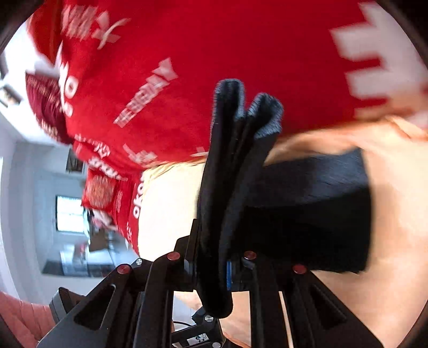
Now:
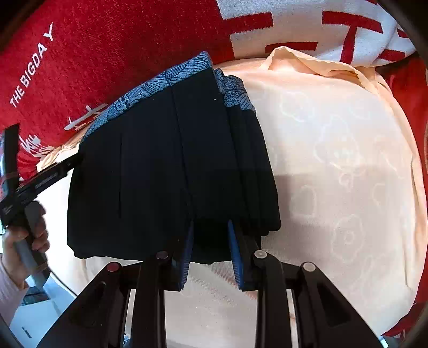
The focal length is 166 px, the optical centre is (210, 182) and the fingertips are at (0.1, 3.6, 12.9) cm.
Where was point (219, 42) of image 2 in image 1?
[344, 110]
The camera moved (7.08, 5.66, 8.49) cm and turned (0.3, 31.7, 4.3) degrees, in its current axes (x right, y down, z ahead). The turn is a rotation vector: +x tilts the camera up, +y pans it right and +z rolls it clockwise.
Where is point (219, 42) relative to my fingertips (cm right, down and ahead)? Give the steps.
In image 1: (344, 110)
Lens distortion: too large to triangulate
Estimated depth ≈ 14.1 cm
Right of the camera ≈ 1.1 cm
Down from the camera ≈ -16.4 cm
Offset = (right, down, depth) − fingertips = (1.1, -16.4, 14.1) − (0.1, 3.6, 12.9) = (1.0, -20.0, 1.2) cm
Between the fingers? no
